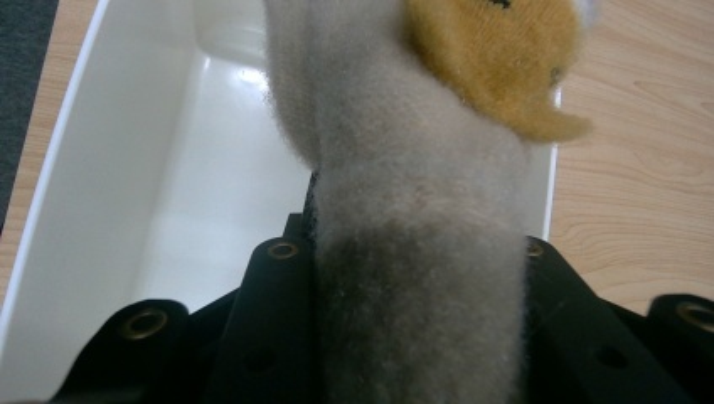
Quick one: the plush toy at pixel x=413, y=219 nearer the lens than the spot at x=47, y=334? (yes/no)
Yes.
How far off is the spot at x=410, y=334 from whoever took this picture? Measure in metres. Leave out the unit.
0.061
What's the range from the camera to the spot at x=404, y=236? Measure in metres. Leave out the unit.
0.067
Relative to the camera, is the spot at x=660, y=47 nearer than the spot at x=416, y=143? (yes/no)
No.
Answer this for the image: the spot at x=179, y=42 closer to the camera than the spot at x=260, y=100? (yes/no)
Yes.
